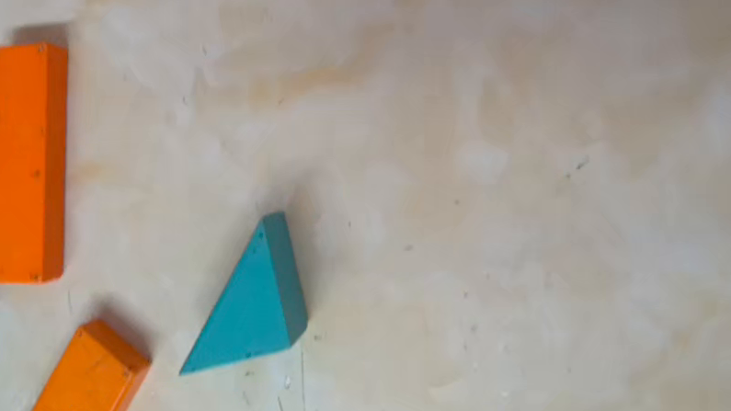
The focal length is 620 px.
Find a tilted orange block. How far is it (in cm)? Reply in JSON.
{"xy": [97, 379], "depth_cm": 23.3}
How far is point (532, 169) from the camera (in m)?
0.22
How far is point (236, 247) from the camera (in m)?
0.24
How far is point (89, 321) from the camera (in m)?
0.25
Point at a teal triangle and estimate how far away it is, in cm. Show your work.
Position in the image: (250, 302)
Endpoints: (225, 289), (303, 331)
Apparent span = √((303 − 225)² + (331 − 289)²) = 89 px
Physical span ≈ 3.1 cm
Distance from the camera = focal length × physical span / apparent span = 620 × 3.1 / 89 = 21.6 cm
